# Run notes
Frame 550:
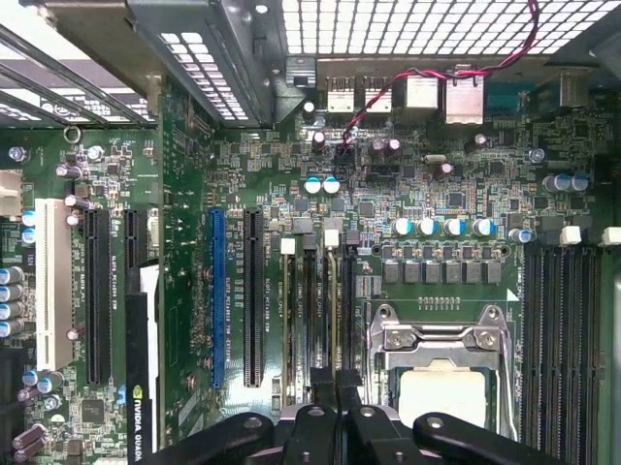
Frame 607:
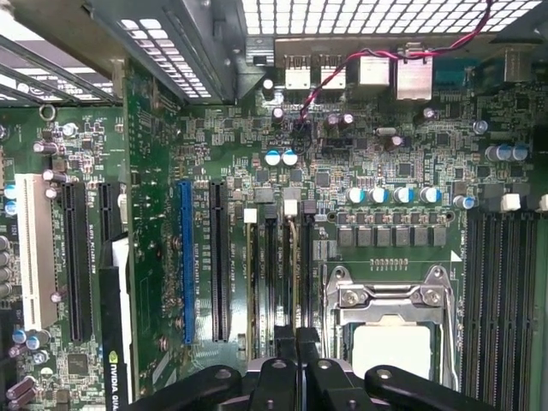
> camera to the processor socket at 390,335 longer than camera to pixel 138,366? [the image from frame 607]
yes
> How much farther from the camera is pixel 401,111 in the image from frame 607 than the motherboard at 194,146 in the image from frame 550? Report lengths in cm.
2.7
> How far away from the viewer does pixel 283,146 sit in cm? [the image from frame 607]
18.9
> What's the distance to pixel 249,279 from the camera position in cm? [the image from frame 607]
18.3
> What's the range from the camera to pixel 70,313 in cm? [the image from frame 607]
19.0
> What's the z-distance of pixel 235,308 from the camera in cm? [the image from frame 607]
19.5
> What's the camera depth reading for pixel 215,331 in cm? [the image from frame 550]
19.1
